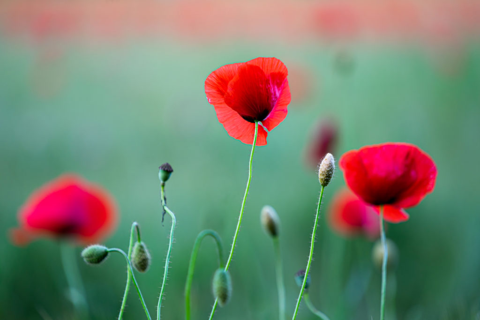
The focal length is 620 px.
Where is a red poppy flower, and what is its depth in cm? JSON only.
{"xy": [66, 212], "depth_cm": 44.1}
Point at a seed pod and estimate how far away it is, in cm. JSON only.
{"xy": [221, 286], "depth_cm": 27.2}
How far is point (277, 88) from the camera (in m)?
0.296
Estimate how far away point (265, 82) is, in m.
0.295
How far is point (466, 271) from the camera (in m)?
0.607
